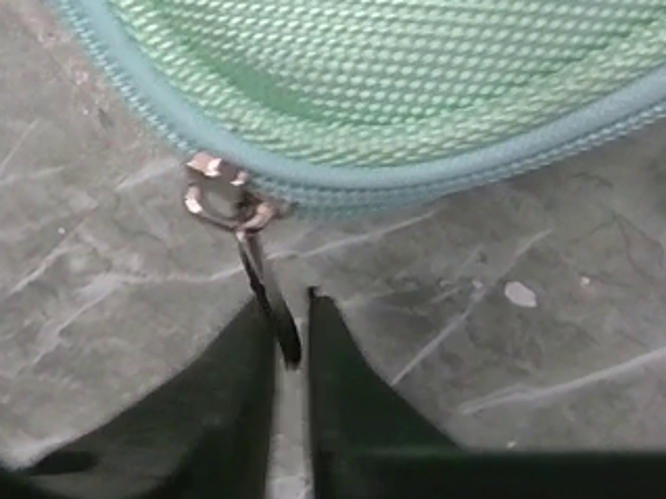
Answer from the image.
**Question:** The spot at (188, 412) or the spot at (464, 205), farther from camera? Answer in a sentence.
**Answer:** Given the spot at (188, 412) and the spot at (464, 205), the farther one from the lens is the spot at (464, 205).

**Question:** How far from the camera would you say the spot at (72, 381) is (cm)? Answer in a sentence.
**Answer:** From the lens, the spot at (72, 381) is about 20.3cm away.

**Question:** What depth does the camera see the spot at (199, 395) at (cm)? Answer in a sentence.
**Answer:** In camera coordinates, the spot at (199, 395) has a depth of 9.7cm.

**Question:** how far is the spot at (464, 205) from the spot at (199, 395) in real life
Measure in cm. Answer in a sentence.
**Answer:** The Euclidean distance from the spot at (199, 395) to the spot at (464, 205) measures 10.8cm.

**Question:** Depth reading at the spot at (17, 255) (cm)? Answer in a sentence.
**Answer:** The distance between the lens and the spot at (17, 255) is 19.6cm.

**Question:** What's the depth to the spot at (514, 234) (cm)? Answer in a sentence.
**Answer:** The depth at the spot at (514, 234) is 19.3cm.

